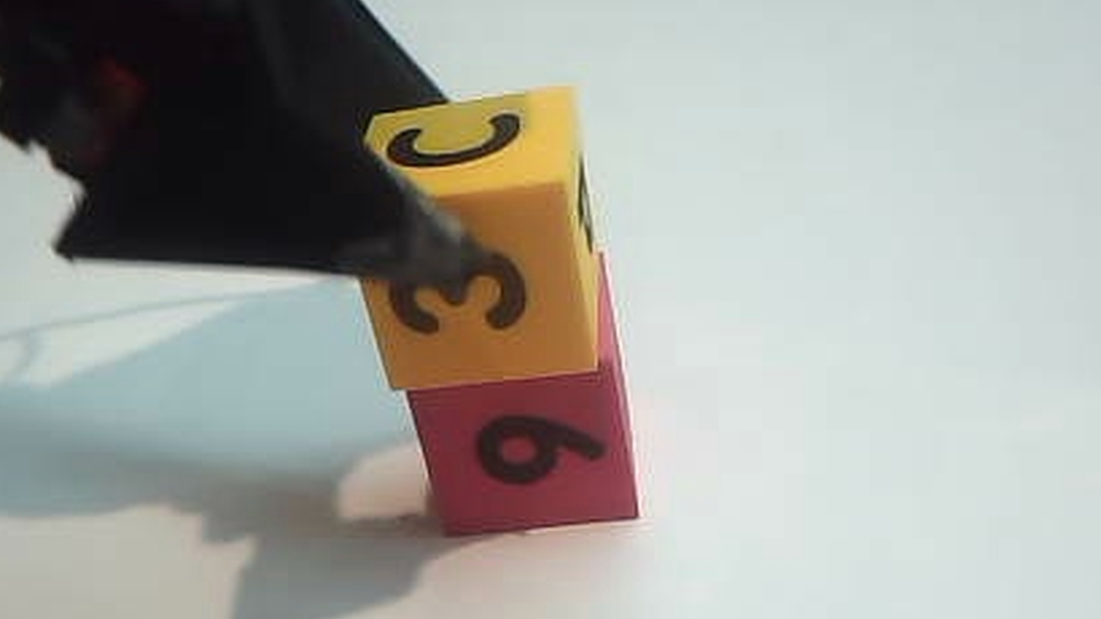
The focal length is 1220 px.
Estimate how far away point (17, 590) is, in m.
0.338
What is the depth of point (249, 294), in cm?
45.1
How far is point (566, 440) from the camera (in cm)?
29.7
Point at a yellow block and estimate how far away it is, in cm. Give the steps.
Pixel: (499, 157)
Edge pixels: (460, 104), (492, 380)
Size in the image = √((492 − 460)² + (380 − 104)²) = 278 px
Actual size ≈ 6.6 cm
Depth = focal length × actual size ÷ size in the image = 1220 × 6.6 ÷ 278 = 29.0 cm
